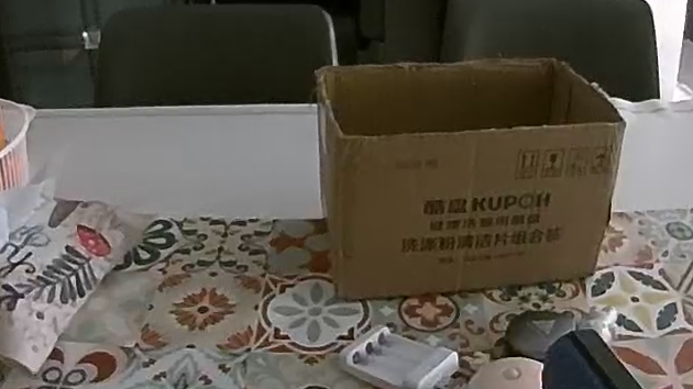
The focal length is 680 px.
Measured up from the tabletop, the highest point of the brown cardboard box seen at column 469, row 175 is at 15.4 cm.
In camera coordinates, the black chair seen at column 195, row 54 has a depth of 99.6 cm.
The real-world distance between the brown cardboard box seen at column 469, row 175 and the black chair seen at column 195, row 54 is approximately 59.7 cm.
